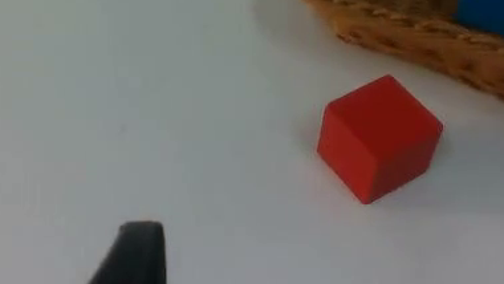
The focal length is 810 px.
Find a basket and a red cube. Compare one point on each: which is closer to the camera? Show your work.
Basket: at (341, 7), depth ~ 52.6 cm
Red cube: at (379, 138), depth ~ 46.4 cm
Depths: 46.4 < 52.6
Answer: red cube
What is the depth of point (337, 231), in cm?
47.5
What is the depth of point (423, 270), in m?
0.458
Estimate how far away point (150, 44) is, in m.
0.584
